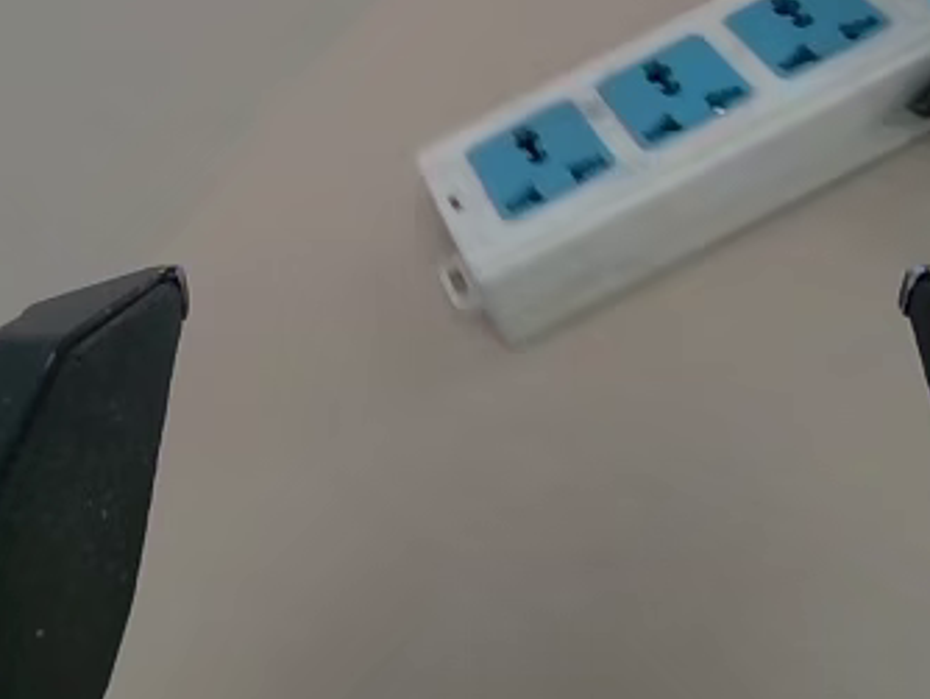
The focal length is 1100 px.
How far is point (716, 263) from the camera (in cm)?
29.9
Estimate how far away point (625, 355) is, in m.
0.289
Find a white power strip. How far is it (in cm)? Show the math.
Position in the image: (650, 151)
Edge pixels: (691, 12), (788, 201)
Size in the image = sqrt((788 - 691)^2 + (201 - 12)^2) = 212 px
True size ≈ 6.0 cm
Distance = focal length * true size / size in the image = 1100 * 6.0 / 212 = 31.1 cm
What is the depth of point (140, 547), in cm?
9.0
